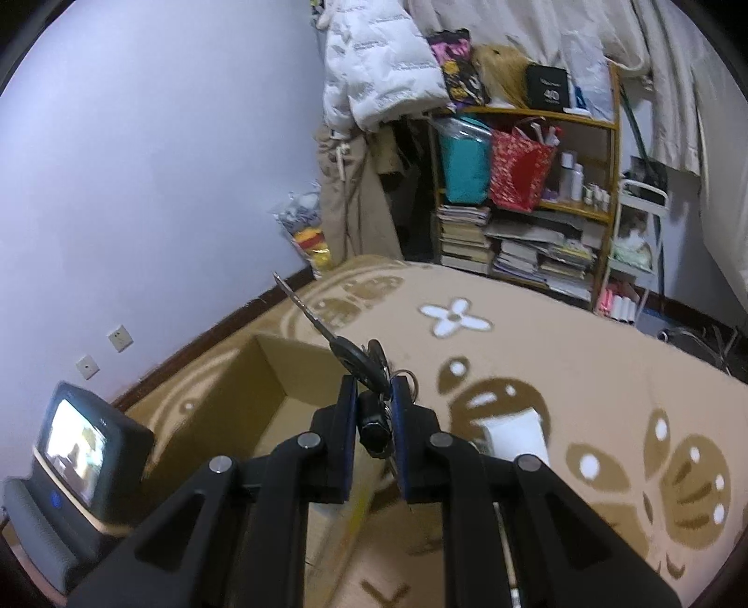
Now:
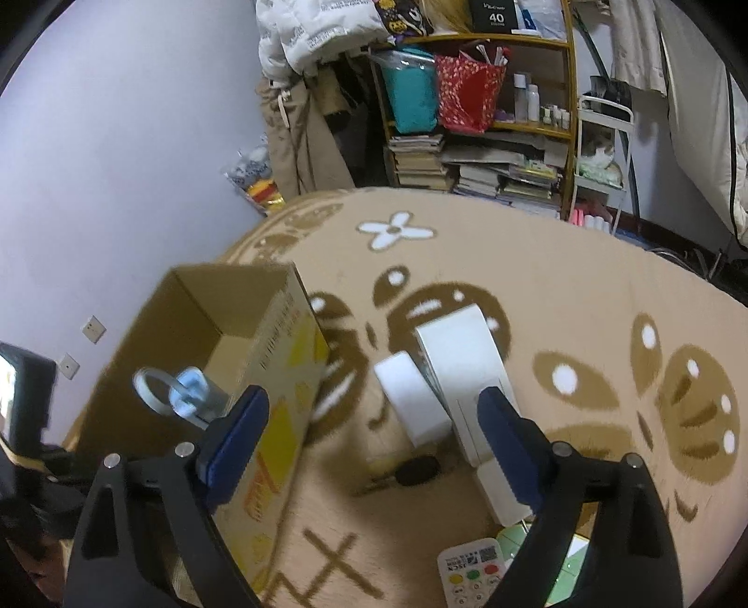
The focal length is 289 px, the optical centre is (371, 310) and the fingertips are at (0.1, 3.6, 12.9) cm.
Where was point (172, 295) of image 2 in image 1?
[250, 358]
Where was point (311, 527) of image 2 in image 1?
[368, 579]
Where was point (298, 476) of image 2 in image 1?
[361, 536]
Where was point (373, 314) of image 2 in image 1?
[436, 400]
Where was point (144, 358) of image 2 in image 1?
[215, 416]
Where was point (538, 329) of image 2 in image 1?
[573, 424]
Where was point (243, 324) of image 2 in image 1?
[309, 392]
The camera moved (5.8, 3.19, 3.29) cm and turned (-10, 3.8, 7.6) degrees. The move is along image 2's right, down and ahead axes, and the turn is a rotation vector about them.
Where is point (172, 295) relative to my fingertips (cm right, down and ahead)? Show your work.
Same point in image 1: (250, 358)
Lens distortion: too large to triangulate
Estimated depth ≈ 22.4 cm
Right of the camera ≈ -18.7 cm
Down from the camera ≈ -1.4 cm
From the fingertips = (right, down, depth) − fingertips = (-18.7, -1.4, 22.4) − (0.1, 3.6, 12.9) = (-18.8, -5.0, 9.5) cm
Between the fingers? no
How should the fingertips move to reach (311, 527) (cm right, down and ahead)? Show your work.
Same point in image 1: (368, 579)
Lens distortion: too large to triangulate
Estimated depth ≈ 16.6 cm
Right of the camera ≈ -4.5 cm
Down from the camera ≈ 16.0 cm
From the fingertips = (right, down, depth) − fingertips = (-4.5, 16.0, 16.6) − (0.1, 3.6, 12.9) = (-4.6, 12.4, 3.7) cm
Between the fingers? no
